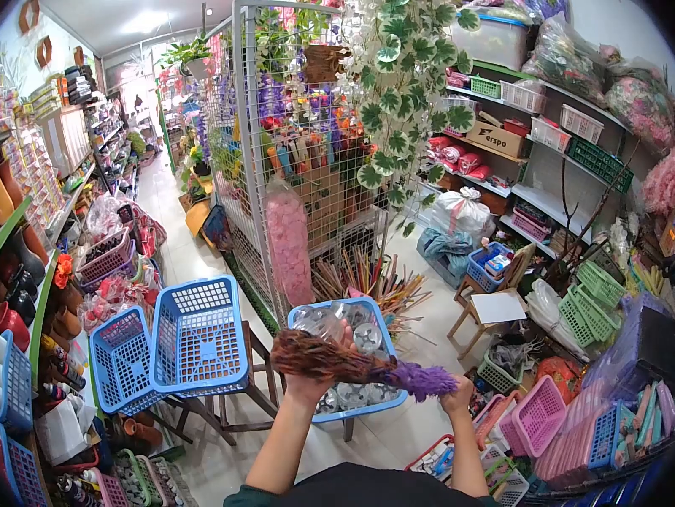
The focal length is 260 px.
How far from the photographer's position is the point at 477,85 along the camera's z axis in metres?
1.562

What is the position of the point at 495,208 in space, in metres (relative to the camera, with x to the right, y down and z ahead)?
(1.392, -0.385, 1.941)

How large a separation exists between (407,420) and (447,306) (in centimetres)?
98.8

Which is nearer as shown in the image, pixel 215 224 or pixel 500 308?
pixel 500 308

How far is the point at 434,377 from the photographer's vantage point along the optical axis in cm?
39.3

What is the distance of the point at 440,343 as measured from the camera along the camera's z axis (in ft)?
5.417

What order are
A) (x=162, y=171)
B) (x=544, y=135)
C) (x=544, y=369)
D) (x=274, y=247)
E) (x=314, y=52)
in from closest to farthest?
(x=314, y=52) → (x=274, y=247) → (x=544, y=369) → (x=544, y=135) → (x=162, y=171)

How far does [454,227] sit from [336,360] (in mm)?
2048

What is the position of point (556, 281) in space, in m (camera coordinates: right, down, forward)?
(1.906, 0.244, 1.631)

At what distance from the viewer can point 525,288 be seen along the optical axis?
1.664 meters

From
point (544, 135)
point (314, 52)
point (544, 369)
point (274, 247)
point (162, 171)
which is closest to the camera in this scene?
point (314, 52)

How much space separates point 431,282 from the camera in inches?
81.44

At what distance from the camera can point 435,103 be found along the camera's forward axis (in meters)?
0.536

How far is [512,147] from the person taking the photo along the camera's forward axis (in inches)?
63.43

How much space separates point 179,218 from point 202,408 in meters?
2.898

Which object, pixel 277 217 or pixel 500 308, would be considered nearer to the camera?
pixel 277 217

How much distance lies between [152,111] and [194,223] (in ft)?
17.707

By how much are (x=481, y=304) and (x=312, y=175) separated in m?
1.183

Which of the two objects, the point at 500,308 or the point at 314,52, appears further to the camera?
the point at 500,308

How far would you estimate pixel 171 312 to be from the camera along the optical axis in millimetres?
794

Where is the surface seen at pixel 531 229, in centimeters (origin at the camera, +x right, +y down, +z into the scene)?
(169.0, -20.5, 178.2)

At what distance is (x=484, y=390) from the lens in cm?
124.6

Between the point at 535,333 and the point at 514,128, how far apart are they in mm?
1596
